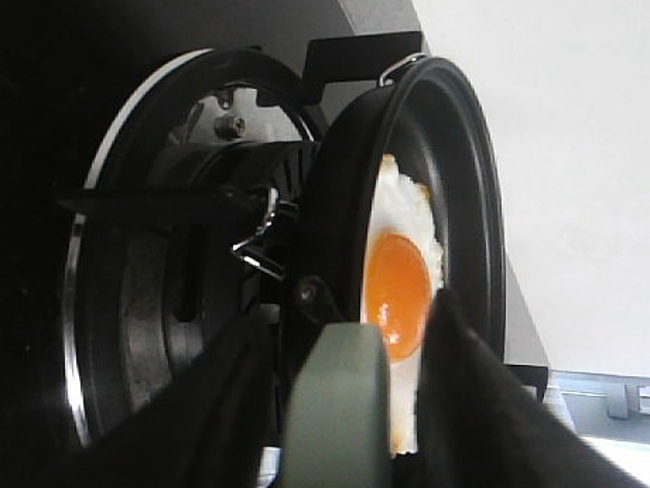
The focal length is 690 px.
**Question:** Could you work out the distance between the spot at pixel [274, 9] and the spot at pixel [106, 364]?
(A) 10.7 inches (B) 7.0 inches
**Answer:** (B) 7.0 inches

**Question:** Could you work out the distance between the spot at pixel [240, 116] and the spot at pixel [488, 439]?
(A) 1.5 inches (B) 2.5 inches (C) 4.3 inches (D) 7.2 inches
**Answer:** (D) 7.2 inches

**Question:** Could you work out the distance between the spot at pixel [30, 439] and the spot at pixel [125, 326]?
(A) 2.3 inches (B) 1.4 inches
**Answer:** (B) 1.4 inches

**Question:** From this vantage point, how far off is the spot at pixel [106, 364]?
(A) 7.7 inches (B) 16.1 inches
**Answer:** (A) 7.7 inches

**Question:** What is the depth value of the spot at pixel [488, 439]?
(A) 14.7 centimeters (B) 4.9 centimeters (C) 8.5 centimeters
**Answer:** (C) 8.5 centimeters

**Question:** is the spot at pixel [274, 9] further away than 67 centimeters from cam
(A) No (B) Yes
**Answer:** (A) No

